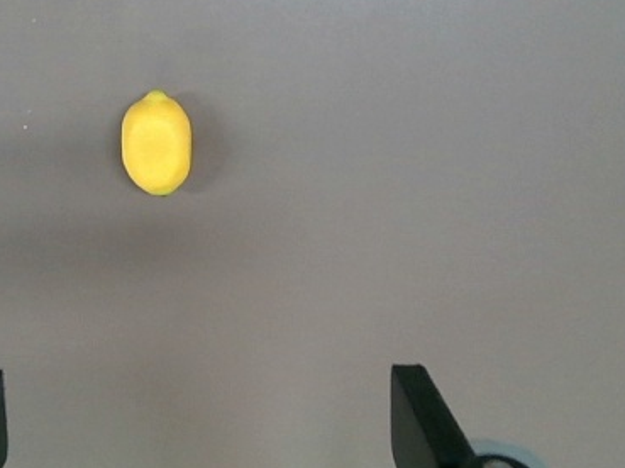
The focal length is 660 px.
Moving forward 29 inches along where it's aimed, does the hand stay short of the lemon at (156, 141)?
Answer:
No.
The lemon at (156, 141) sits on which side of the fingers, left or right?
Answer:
left
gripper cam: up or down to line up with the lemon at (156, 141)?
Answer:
up
